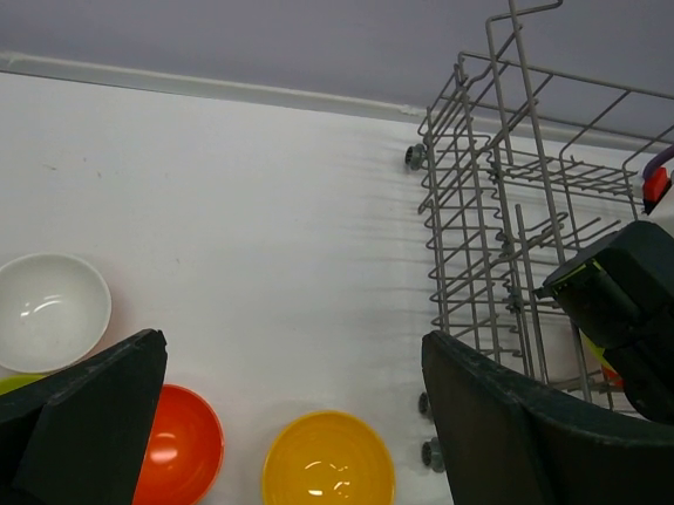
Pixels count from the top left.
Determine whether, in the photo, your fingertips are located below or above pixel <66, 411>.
Above

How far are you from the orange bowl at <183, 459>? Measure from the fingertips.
About 33.3 centimetres

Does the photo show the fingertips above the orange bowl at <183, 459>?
Yes

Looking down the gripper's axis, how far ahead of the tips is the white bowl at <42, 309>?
About 18.6 centimetres

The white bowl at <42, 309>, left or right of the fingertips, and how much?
26.1 centimetres left

